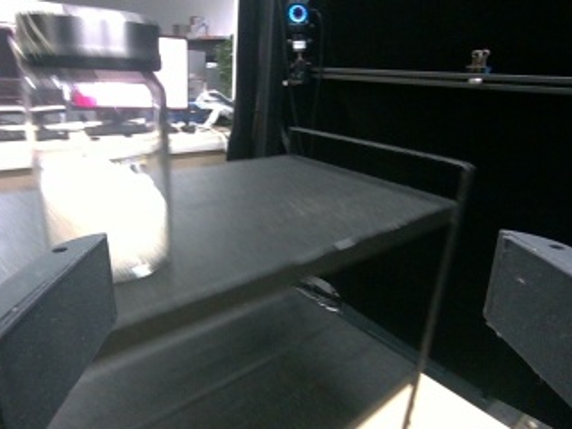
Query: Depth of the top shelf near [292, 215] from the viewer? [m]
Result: 0.278
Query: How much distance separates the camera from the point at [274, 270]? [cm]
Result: 20.0
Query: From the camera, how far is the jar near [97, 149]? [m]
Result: 0.162
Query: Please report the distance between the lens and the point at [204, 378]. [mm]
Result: 339
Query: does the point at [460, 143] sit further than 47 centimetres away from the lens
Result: yes
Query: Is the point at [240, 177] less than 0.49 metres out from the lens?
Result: yes
